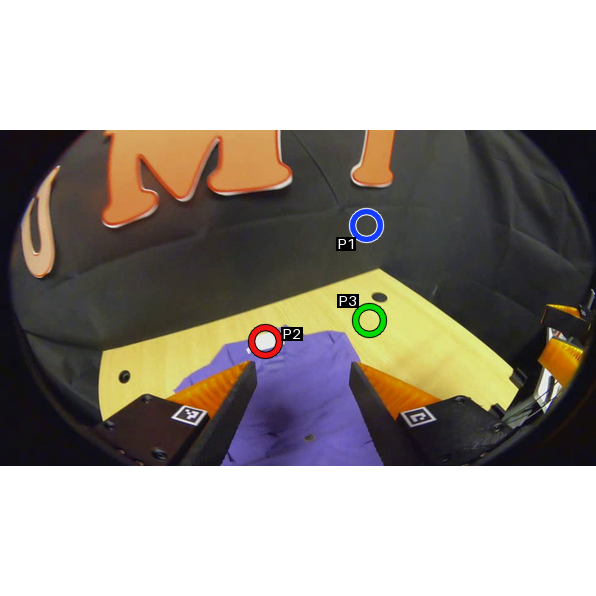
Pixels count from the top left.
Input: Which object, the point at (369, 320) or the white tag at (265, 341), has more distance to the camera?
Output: point at (369, 320)
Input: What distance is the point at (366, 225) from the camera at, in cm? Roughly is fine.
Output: 50
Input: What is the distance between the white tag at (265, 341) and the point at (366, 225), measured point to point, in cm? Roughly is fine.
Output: 45
